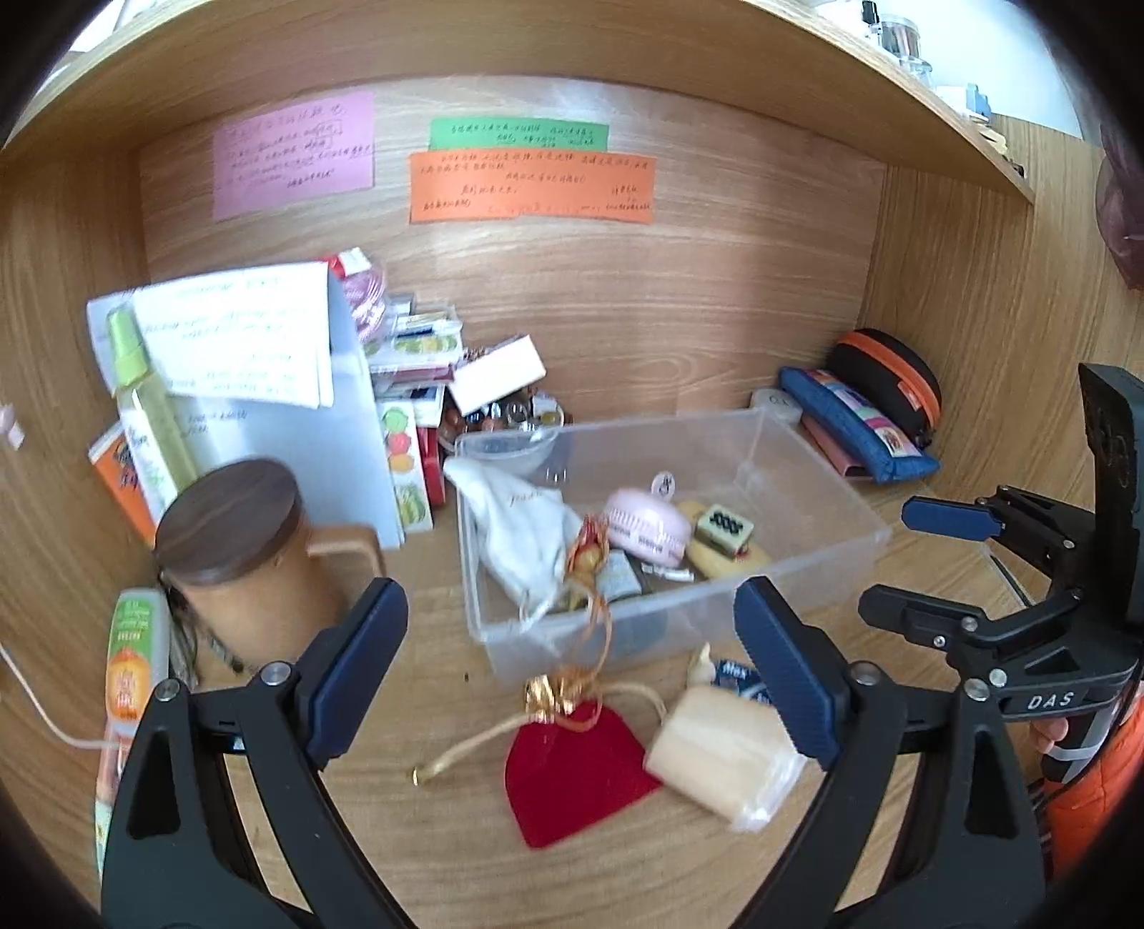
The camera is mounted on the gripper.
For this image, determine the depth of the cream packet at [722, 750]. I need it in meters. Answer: Roughly 0.15 m from the viewpoint.
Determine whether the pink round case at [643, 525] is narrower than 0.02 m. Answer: No
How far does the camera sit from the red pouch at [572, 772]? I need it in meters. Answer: I'd say 0.17 m.
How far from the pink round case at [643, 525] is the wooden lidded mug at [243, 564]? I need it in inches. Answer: About 8 in apart.
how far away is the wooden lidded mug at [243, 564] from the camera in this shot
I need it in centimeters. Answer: About 15 cm from the camera.
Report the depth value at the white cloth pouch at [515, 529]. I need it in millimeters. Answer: I'd estimate 237 mm.
